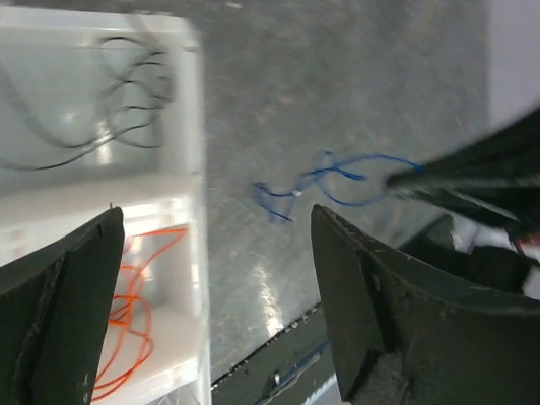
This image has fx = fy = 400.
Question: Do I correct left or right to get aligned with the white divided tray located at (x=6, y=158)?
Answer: left

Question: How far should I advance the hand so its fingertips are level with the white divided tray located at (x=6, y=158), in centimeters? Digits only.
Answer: 9

